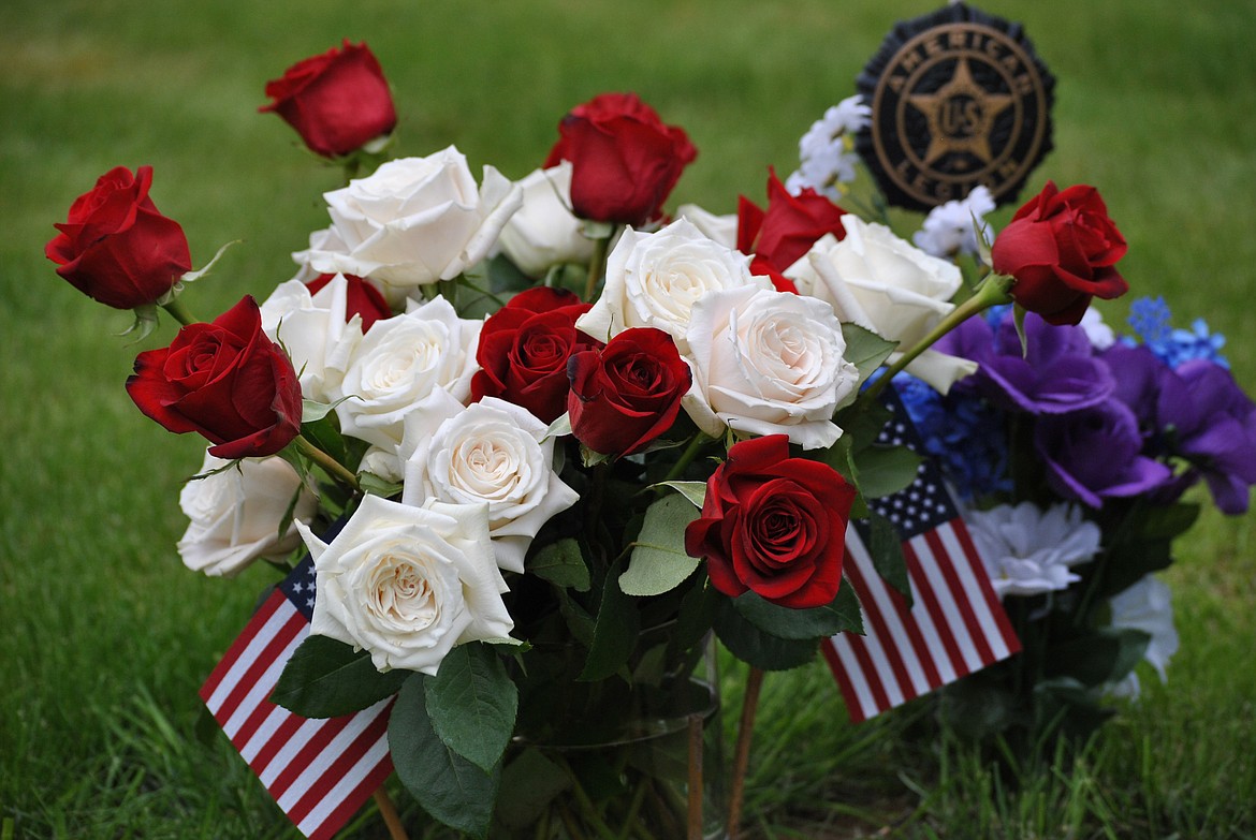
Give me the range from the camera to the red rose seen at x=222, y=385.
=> Looks like 774 mm.
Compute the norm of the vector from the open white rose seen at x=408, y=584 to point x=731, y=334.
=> About 169 mm, straight-line.
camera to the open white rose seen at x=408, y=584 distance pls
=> 782 mm.
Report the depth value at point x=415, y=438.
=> Somewhere near 820 mm.
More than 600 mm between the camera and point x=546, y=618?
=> yes
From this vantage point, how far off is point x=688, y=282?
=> Estimated at 841 mm.
